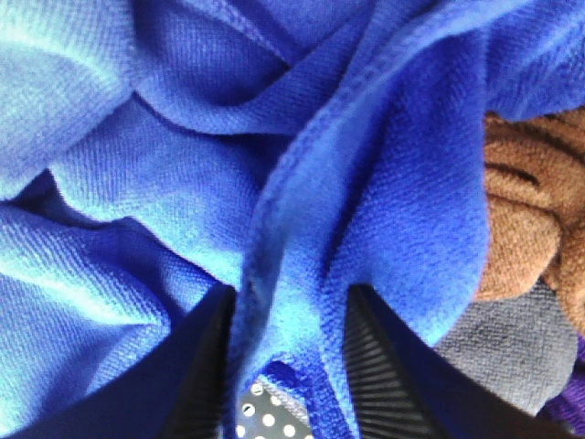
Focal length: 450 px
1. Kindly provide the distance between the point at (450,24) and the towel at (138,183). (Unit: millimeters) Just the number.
92
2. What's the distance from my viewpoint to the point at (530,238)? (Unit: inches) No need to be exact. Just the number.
5
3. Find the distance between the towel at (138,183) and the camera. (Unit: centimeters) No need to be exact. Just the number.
13
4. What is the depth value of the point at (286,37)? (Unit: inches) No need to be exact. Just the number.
5
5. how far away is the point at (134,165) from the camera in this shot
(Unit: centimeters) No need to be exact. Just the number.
13
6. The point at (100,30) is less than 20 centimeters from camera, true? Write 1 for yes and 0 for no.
1
